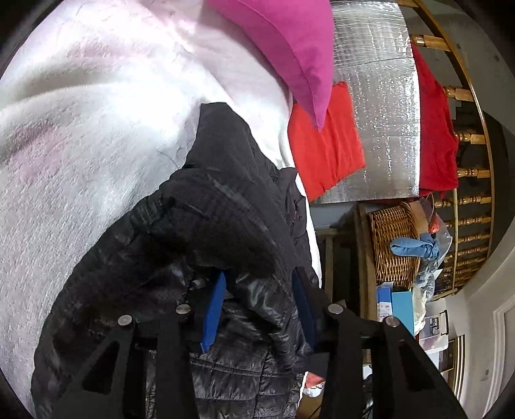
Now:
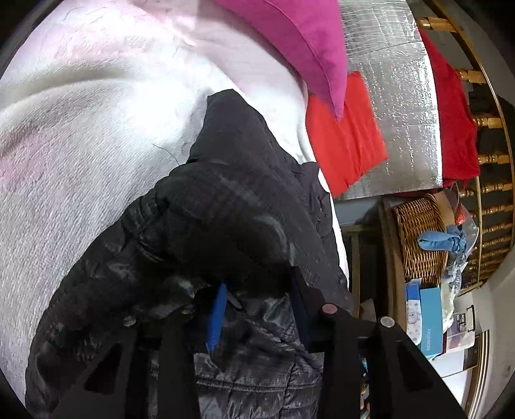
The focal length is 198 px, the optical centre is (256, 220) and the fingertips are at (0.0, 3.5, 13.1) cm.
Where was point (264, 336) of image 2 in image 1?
[241, 324]
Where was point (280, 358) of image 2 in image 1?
[255, 345]
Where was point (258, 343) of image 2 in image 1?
[236, 329]
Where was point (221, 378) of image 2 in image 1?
[204, 357]
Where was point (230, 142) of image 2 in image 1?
[222, 152]
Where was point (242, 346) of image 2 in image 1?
[222, 330]
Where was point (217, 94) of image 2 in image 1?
[211, 105]
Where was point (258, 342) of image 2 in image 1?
[236, 328]
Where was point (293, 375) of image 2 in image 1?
[267, 363]
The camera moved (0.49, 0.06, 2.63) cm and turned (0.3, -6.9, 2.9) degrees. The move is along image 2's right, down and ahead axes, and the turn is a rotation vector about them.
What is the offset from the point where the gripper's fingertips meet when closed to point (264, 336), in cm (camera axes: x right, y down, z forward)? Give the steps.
Match in image 1: (241, 324)
Lens distortion: too large to triangulate
Estimated depth ~ 16.7 cm
Right of the camera ~ 0.8 cm
Down from the camera ~ 11.1 cm
From the fingertips = (right, down, depth) - fingertips = (0.8, 11.1, 16.7) - (0.0, 3.5, 13.1) = (0.8, 7.6, 3.6) cm
Would the fingertips close on that exact spot? no
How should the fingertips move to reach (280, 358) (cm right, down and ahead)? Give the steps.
Match in image 1: (255, 345)
Lens distortion: too large to triangulate
Estimated depth ~ 17.5 cm
Right of the camera ~ 2.5 cm
Down from the camera ~ 14.8 cm
From the fingertips = (right, down, depth) - fingertips = (2.5, 14.8, 17.5) - (0.0, 3.5, 13.1) = (2.5, 11.3, 4.4) cm
Would the fingertips close on that exact spot? no
